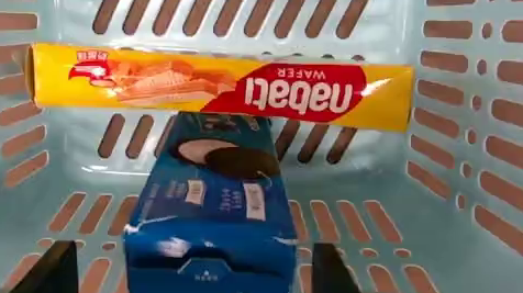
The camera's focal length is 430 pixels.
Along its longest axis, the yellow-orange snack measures 0.20m.
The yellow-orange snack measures 0.03m across.
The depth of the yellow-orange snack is 0.21m.
